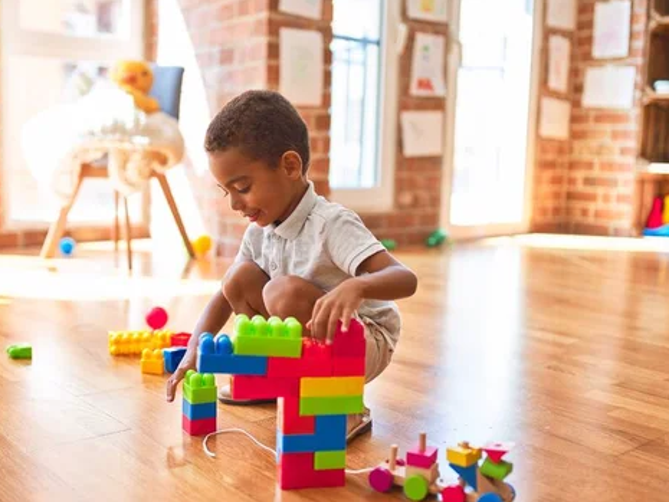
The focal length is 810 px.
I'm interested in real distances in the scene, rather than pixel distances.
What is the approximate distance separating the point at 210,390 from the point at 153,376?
0.37 metres

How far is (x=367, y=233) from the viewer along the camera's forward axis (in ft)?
4.06

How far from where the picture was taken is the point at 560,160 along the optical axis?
196 inches

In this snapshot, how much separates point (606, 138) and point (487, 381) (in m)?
3.50

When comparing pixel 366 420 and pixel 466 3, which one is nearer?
pixel 366 420

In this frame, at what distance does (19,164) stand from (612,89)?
327 centimetres

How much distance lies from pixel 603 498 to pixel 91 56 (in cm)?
306

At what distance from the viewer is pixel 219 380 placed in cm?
160

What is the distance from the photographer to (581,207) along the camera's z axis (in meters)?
4.95

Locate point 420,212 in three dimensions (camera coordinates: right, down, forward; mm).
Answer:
(433, -195, 4114)

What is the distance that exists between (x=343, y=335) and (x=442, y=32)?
326 cm

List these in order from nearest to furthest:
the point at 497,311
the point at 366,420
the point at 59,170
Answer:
the point at 366,420
the point at 497,311
the point at 59,170

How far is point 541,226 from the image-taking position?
490 cm

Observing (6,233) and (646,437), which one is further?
(6,233)

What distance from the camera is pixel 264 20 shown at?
310 cm

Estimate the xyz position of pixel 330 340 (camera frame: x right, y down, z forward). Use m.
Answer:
(-0.01, 0.12, 1.06)

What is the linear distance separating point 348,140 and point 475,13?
3.71 feet

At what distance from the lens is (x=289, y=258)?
1327 millimetres

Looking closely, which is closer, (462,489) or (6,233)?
(462,489)

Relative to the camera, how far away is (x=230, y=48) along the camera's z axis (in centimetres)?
326

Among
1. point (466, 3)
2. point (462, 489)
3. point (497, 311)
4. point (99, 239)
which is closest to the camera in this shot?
point (462, 489)

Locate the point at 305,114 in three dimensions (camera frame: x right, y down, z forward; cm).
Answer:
(-12, -55, 330)

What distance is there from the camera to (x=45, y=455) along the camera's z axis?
1166 mm
